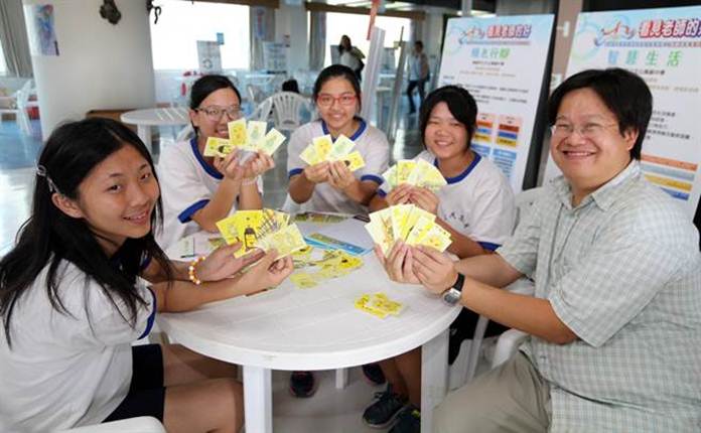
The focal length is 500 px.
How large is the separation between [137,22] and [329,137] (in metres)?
5.75

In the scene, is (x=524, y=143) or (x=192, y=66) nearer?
(x=524, y=143)

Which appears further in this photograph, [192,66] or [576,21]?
[192,66]

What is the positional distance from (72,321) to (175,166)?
1.06 m

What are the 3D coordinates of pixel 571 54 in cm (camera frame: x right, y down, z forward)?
(112, -82, 254)

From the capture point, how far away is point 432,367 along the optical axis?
1.57 meters

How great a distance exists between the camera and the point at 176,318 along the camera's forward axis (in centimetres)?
131

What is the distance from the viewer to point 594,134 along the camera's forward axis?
4.12 ft

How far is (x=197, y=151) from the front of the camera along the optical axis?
6.88ft

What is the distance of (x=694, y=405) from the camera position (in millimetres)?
1184

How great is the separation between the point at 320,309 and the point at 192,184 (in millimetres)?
975

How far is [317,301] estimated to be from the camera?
1397 millimetres

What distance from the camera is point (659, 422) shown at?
1159 mm

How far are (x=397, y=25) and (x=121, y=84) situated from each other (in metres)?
11.4

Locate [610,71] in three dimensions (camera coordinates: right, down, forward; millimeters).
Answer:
(656, -364, 1260)

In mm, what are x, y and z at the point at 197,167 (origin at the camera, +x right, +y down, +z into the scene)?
(-639, -204, 2092)

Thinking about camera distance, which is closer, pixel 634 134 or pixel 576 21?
pixel 634 134

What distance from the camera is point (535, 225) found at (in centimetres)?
156

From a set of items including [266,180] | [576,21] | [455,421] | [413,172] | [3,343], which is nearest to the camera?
[3,343]

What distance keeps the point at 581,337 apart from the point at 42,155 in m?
1.33

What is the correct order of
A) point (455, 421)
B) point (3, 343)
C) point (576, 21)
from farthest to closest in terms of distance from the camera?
point (576, 21) → point (455, 421) → point (3, 343)

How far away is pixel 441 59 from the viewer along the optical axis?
3359 mm

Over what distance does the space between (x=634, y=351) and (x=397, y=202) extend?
912 mm
